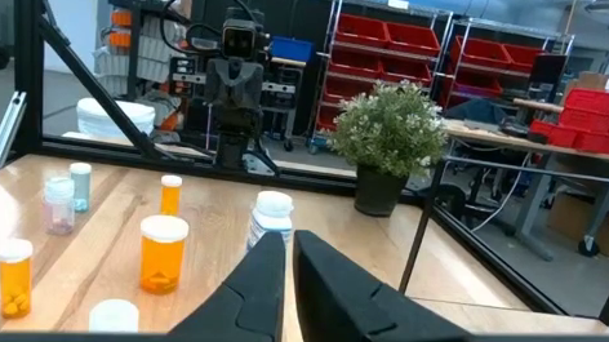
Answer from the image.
(1) Under the rule 'ignore the white cap at <112, 315> unless it is the farther of it and the white bottle at <274, 203> from the lens', is the white cap at <112, 315> ignored?
Solution: yes
(2) If someone pokes the left side of the white cap at <112, 315> from the camera's perspective, does it slide farther or closer with respect to the white bottle at <274, 203>?
Solution: closer
(3) If a robot misplaced the white cap at <112, 315> onto the white bottle at <274, 203>'s location, which direction in the image fixes it, right or left?
Solution: left
